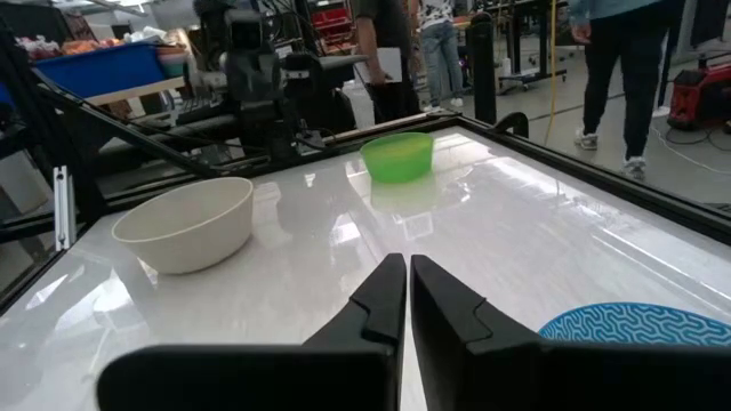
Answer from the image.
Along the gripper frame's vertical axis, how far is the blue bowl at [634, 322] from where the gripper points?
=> The gripper should go 0.073 metres down.
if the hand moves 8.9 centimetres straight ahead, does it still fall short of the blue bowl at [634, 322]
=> no
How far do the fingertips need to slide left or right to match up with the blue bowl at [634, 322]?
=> Maybe 0.135 metres to the right.
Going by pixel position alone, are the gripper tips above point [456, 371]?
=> Yes.
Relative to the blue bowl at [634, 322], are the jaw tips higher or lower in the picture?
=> The jaw tips are higher in the picture.
